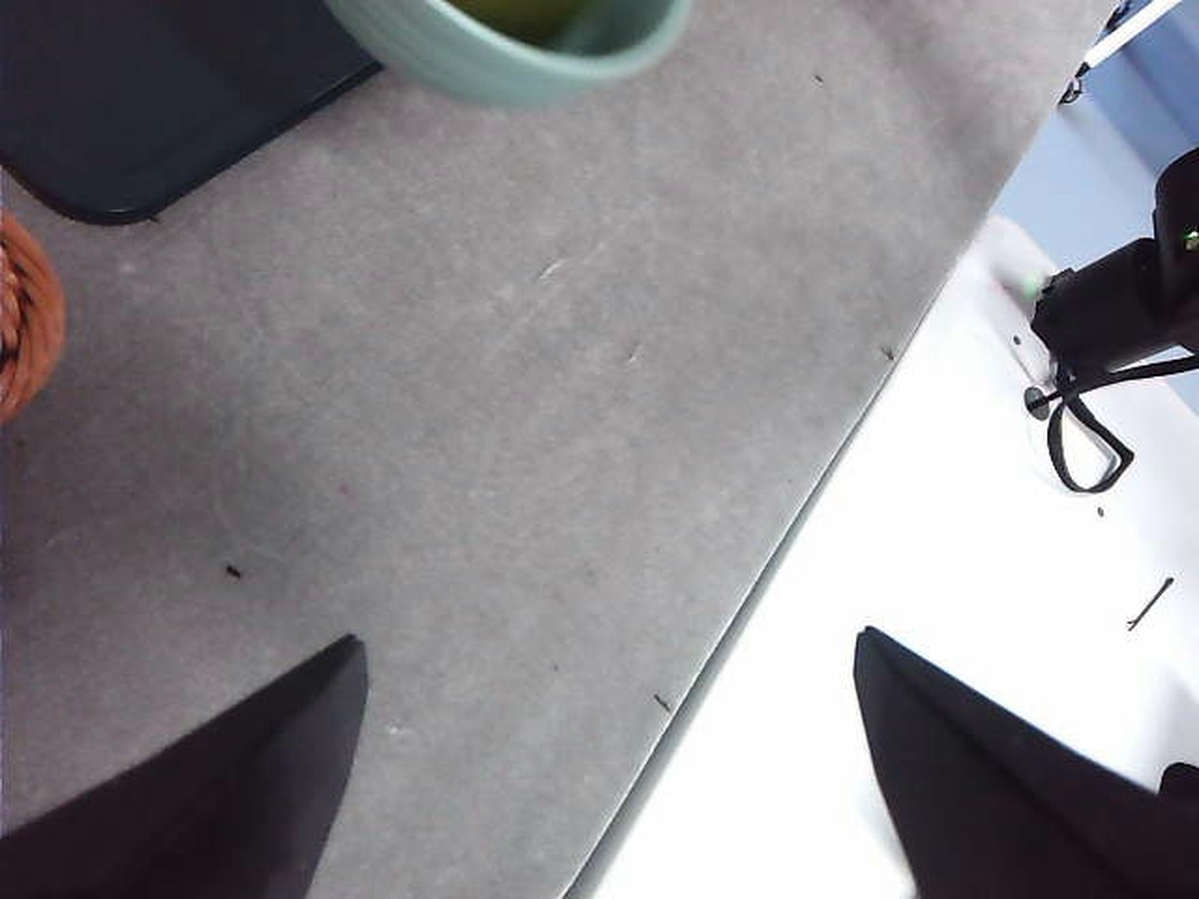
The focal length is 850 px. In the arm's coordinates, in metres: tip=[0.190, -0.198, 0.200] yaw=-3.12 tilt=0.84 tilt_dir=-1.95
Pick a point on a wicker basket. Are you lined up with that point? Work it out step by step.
Wicker basket: at (30, 291)
Going straight down, the gripper lands at: (397, 739)
Offset right in the image ≈ -0.112 m
Offset up in the image ≈ 0.098 m
Image right, in the arm's axes = (cos(yaw), sin(yaw)) = (cos(-3.12), sin(-3.12)) = (-1.000, -0.022)
Image up, in the arm's axes = (-sin(yaw), cos(yaw)) = (0.022, -1.000)
Move = offset right × image right + offset up × image up = -0.112 × (-1.000, -0.022) + 0.098 × (0.022, -1.000) = (0.114, -0.096) m
Target = tip + move = (0.190, -0.198) + (0.114, -0.096) = (0.304, -0.294) m
Distance to move = √(0.114² + (-0.096)²) = 0.149 m
Lined up (within 0.02 m)? 0.149 ≥ 0.02, so no
